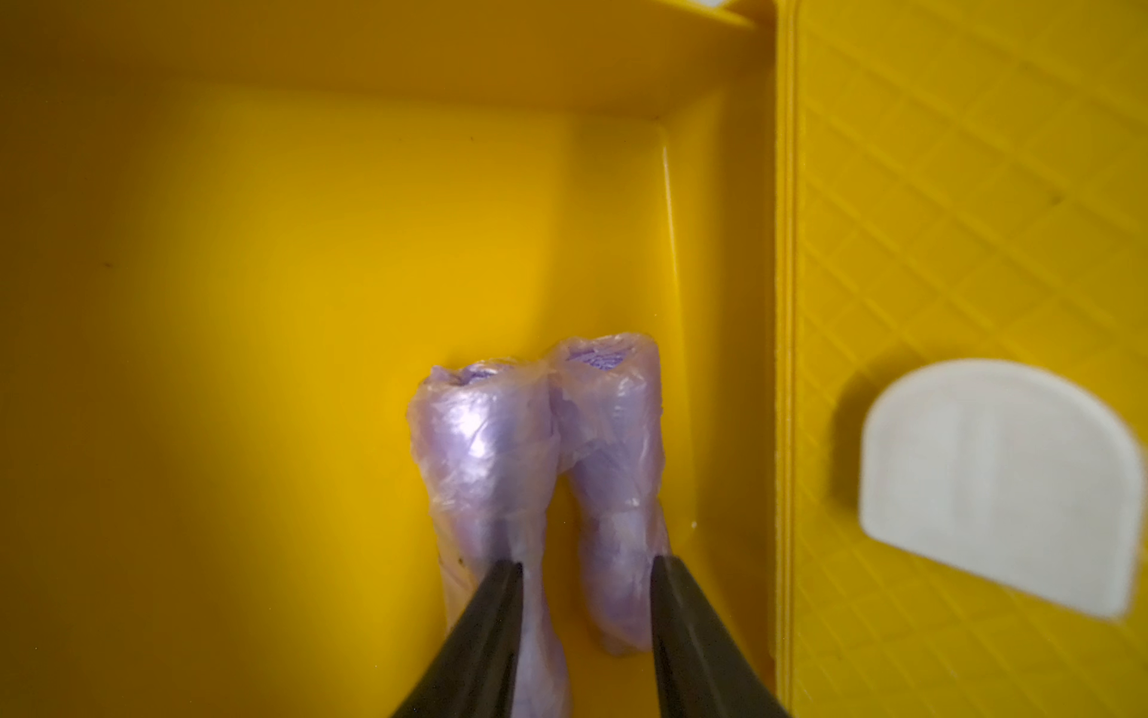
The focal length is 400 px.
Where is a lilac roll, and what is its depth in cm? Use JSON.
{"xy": [603, 372], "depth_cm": 11.6}
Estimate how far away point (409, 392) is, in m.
0.11
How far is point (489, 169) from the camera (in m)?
0.12
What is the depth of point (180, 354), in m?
0.09
